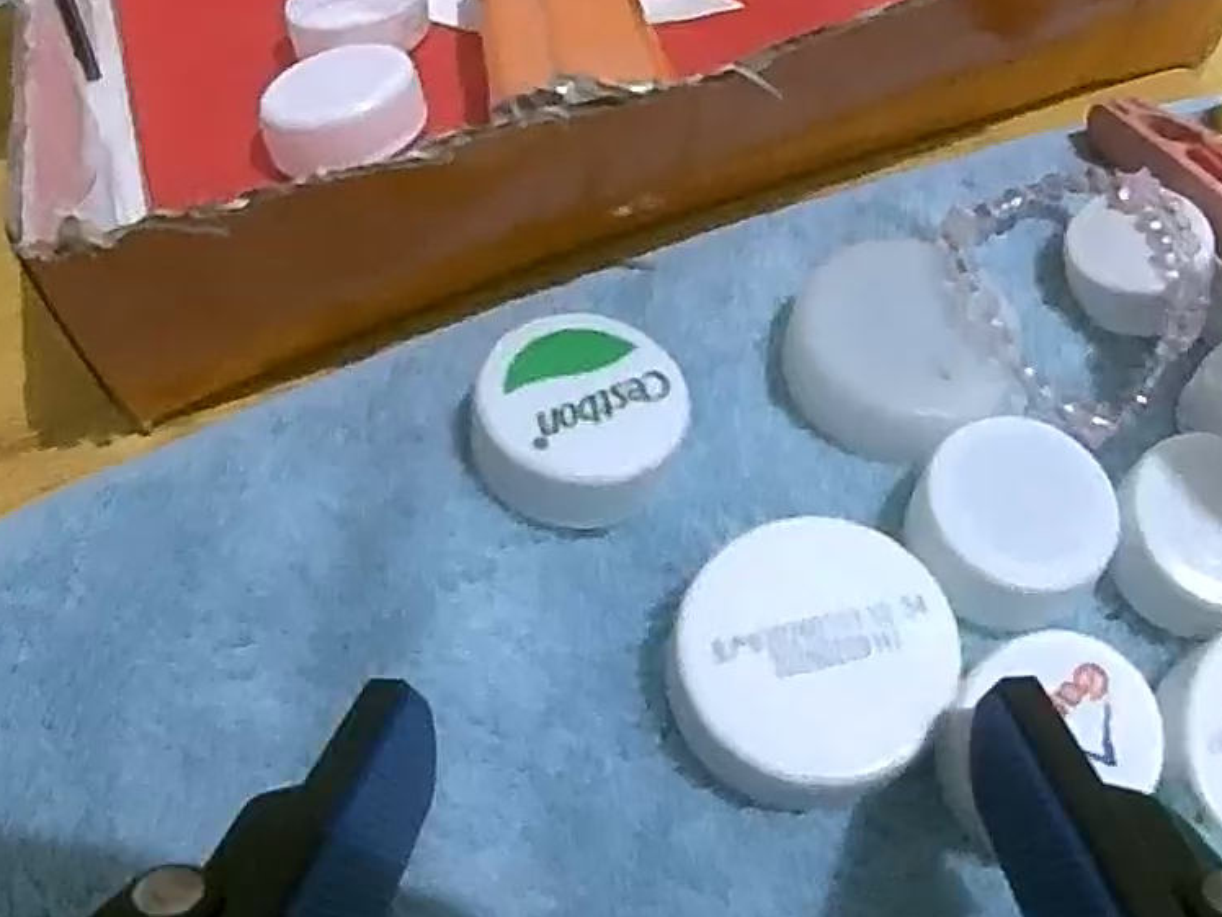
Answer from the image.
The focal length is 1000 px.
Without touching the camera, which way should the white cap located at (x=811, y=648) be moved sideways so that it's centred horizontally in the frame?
left
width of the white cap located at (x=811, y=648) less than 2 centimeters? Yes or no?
no
